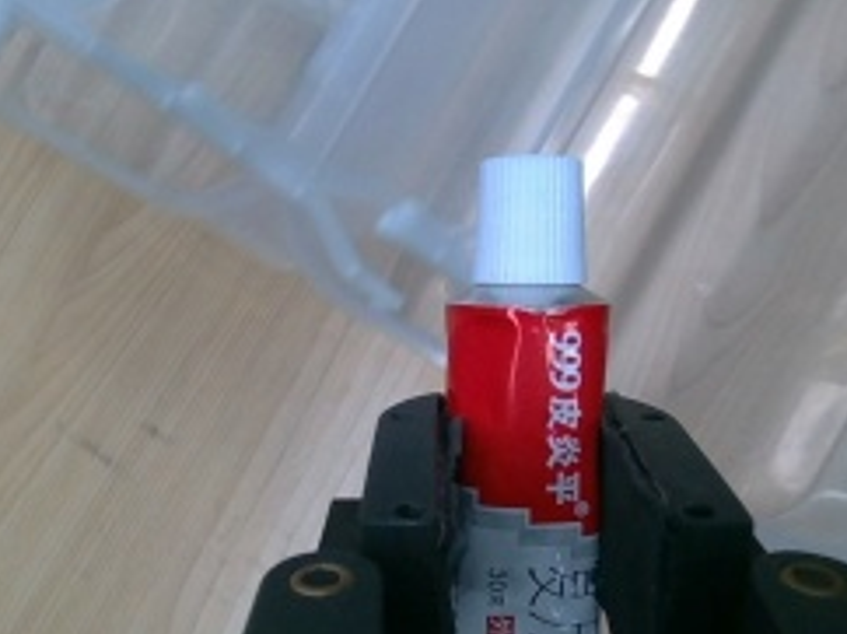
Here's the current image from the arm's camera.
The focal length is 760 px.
**Question:** Find the distance between the glue tube near (526, 324) and the camera. A rough figure will do.
**Answer:** 9 centimeters

**Question:** Compute the depth of the white cap near (530, 215) in camera coordinates. A rough figure will do.
**Answer:** 10 centimeters

